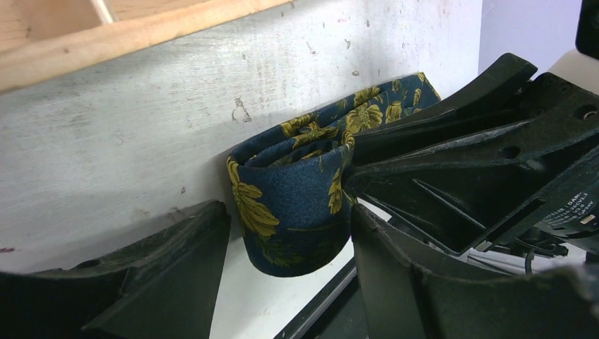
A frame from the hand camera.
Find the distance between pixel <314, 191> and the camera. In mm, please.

Roughly 130 mm from the viewpoint.

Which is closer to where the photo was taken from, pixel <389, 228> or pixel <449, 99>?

Going with pixel <389, 228>.

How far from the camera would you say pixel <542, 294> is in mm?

Roughly 34 mm from the viewpoint.

